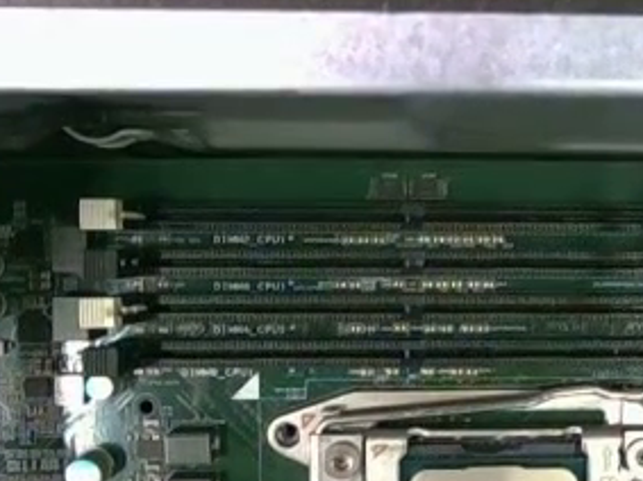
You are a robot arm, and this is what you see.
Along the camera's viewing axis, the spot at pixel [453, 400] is 8.0 inches out.
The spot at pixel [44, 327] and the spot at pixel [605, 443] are 5.1 inches apart.
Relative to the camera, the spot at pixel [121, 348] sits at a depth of 7.8 inches.
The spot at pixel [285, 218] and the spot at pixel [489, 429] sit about 2.6 inches from each other.
